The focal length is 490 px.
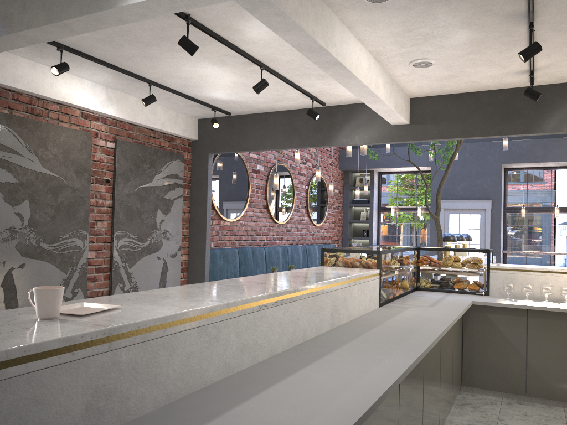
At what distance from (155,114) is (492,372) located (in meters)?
4.77

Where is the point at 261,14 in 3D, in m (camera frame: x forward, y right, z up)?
(2.86, -0.13, 1.18)

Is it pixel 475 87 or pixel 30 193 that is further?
pixel 475 87

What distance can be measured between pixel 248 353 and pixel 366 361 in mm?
552

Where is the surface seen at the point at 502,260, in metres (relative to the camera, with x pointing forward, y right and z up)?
(11.14, 4.97, -0.99)

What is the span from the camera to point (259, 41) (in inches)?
160

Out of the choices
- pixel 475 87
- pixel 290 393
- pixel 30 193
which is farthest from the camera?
pixel 475 87

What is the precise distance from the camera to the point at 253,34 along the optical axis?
3.91 metres

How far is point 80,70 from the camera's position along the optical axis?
4949 mm

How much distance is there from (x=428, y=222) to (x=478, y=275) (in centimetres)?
737

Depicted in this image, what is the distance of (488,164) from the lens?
35.3 ft

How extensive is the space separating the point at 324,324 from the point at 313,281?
10.7 inches

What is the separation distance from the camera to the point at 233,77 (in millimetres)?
5056

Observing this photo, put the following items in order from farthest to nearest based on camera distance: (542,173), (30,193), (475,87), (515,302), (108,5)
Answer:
(542,173), (475,87), (30,193), (515,302), (108,5)

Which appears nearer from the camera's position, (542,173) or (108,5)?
(108,5)

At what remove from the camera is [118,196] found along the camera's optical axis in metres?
5.76

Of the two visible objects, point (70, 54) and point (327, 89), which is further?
point (327, 89)

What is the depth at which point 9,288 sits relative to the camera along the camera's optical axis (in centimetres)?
457

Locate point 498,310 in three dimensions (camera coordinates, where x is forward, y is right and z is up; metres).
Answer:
(4.39, 1.92, -0.83)

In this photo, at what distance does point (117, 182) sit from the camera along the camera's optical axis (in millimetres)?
5742

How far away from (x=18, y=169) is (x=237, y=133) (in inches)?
113

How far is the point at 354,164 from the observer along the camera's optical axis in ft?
39.9

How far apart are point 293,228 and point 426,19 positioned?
6.75 meters
